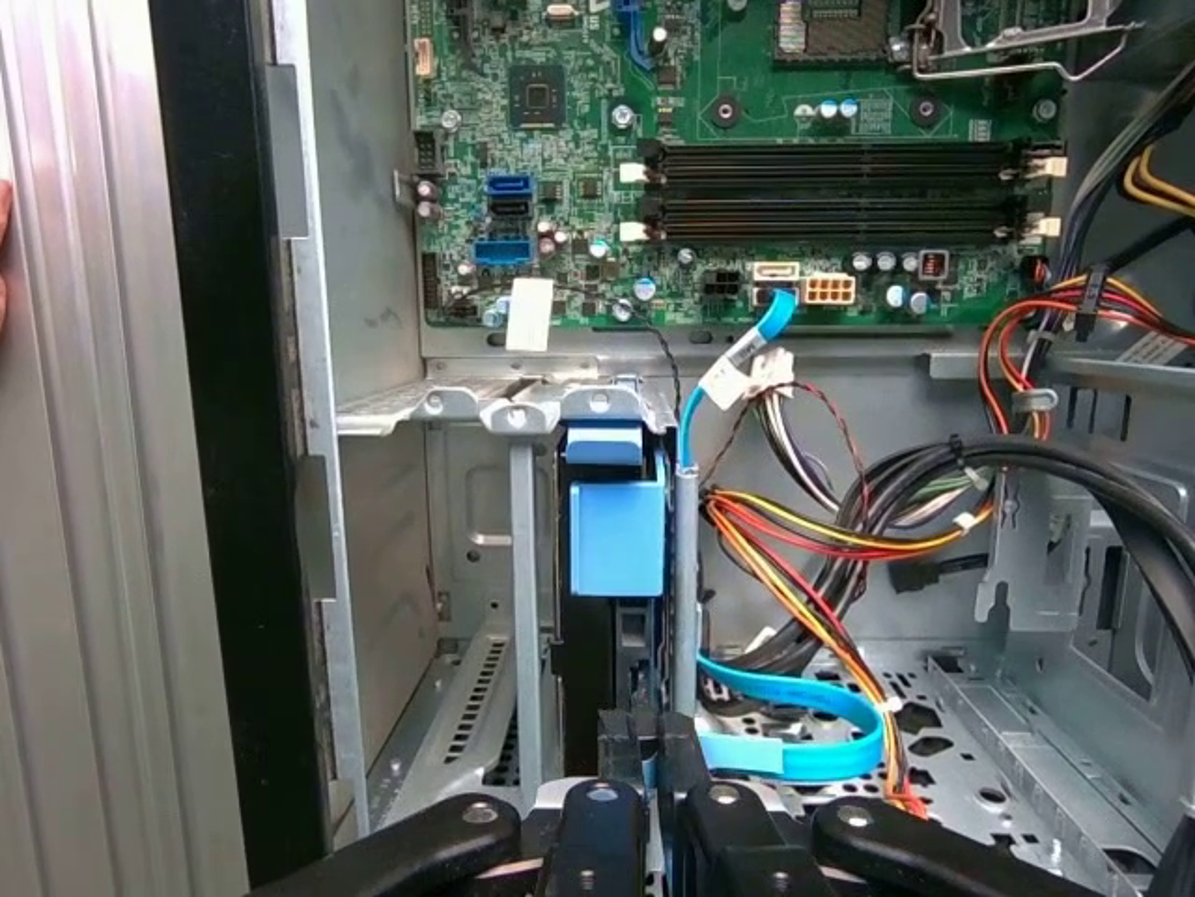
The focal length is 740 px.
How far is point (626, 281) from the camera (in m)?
0.288
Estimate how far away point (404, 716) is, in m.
0.255
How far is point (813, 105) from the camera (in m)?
0.274
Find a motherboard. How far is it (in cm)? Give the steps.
Position in the image: (678, 159)
Opposite edges: (417, 163), (1065, 163)
Size in the image = 1065 − 417 = 648 px
Actual size ≈ 23.4 cm
Depth = focal length × actual size ÷ size in the image = 740 × 23.4 ÷ 648 = 26.7 cm
